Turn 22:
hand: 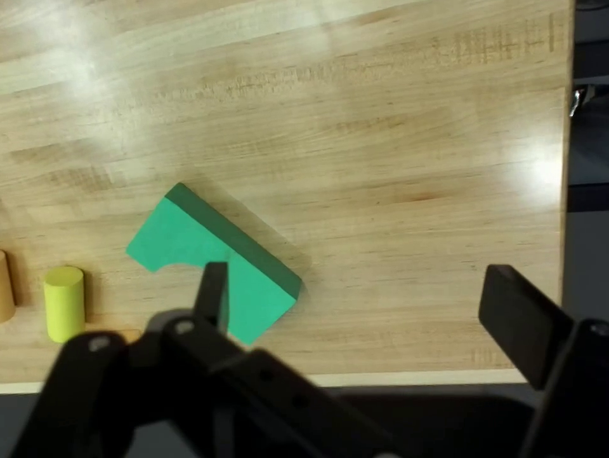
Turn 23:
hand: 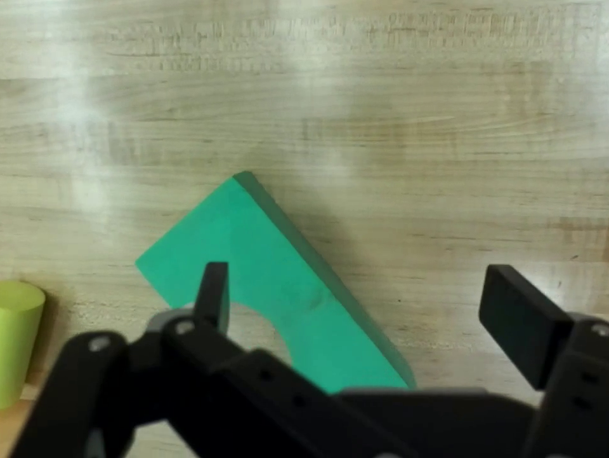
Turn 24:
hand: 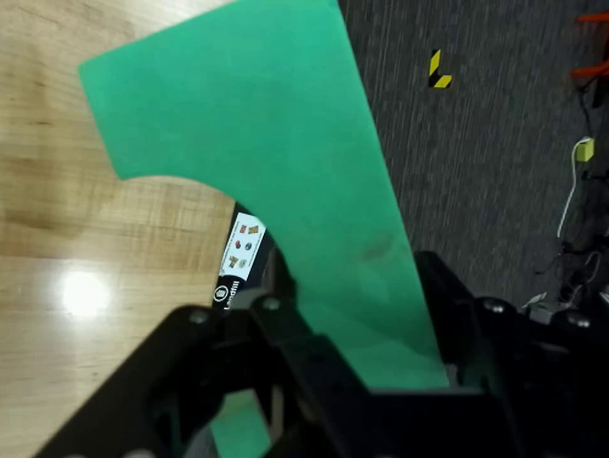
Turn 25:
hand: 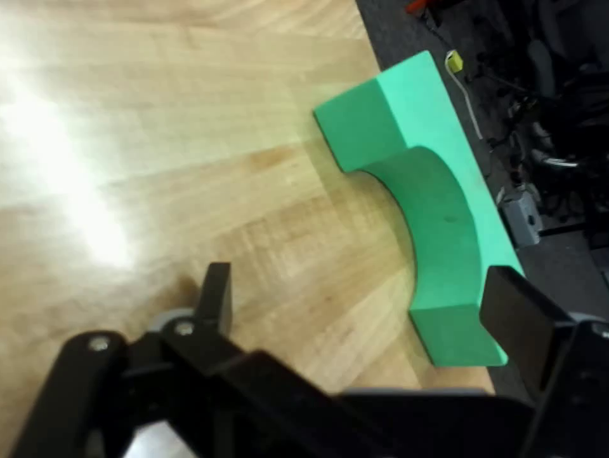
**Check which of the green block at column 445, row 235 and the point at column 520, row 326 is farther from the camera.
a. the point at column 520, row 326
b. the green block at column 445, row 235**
b

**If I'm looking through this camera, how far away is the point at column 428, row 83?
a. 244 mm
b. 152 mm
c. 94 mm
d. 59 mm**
a

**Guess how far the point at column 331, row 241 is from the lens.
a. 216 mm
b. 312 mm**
a

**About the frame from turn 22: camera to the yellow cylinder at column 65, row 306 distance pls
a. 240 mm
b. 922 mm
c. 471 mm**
c

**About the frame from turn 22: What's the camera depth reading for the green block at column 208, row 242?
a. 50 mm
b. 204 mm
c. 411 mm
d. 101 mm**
c

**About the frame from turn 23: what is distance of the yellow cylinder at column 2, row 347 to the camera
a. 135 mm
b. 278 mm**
b

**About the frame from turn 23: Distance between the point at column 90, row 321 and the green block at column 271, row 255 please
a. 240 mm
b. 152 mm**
b

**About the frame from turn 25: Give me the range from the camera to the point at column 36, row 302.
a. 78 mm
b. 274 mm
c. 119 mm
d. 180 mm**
c

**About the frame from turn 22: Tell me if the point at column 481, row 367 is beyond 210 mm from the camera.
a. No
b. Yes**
b

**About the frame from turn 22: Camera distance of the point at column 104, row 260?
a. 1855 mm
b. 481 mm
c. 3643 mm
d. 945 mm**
b

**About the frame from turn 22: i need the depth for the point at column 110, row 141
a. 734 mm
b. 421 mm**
b

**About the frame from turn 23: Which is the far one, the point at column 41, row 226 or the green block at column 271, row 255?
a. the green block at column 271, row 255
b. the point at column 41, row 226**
b

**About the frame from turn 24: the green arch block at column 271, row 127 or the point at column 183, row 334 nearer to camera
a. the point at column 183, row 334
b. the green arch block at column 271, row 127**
a

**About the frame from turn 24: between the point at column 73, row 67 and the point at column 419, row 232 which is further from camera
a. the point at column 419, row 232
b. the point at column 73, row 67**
a

